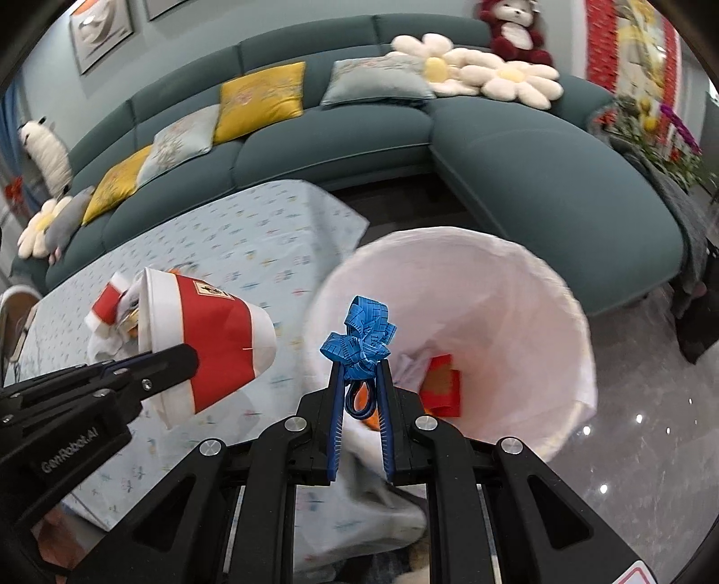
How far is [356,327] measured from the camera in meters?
0.124

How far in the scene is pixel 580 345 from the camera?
184 millimetres

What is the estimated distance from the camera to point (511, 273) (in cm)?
27.1

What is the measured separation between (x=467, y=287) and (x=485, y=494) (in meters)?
0.283

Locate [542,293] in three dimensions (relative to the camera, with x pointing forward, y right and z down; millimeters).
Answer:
(240, 183, -9)

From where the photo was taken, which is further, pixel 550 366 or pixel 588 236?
pixel 588 236

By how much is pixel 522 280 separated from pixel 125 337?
50.0 cm

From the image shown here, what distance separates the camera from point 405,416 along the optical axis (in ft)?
0.278

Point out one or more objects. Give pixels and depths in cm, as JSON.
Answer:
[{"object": "crumpled blue tape", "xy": [360, 337], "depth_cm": 12.2}, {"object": "red packet", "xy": [443, 384], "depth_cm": 39.4}]

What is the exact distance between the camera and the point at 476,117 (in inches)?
27.80

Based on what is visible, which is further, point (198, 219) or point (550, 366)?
point (198, 219)

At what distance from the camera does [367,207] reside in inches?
44.24

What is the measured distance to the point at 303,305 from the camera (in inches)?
10.93

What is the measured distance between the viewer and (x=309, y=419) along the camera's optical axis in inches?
3.30

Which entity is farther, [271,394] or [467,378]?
[467,378]

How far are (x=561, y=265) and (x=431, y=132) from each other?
2.157 ft

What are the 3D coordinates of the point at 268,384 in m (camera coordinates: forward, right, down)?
(0.231, -0.082, 0.073)

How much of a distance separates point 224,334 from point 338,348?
7.3cm
